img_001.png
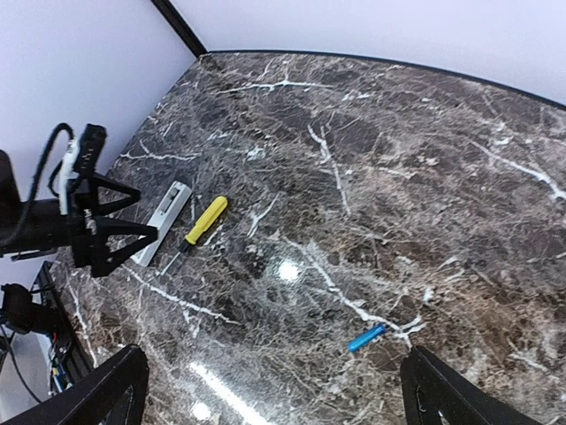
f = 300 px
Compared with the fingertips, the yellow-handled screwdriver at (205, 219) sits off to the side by 101 mm left.
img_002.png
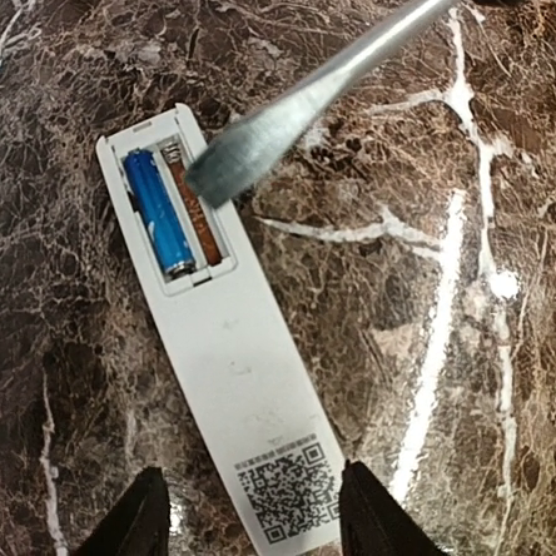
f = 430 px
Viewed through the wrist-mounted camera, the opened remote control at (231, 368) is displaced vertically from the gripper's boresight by 10 mm up.
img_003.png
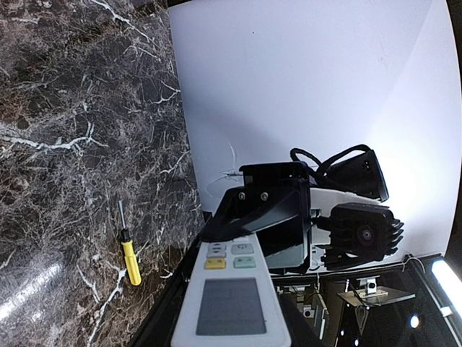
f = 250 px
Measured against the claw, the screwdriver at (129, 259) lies left.
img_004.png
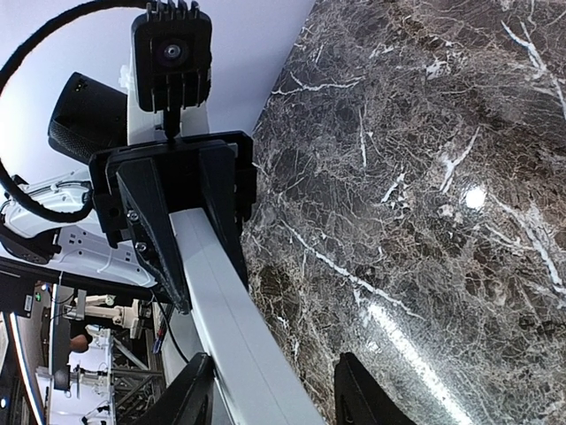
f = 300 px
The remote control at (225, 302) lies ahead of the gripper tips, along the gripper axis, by 14 mm.
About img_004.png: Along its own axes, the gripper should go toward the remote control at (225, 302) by 17 mm left and 18 mm up.
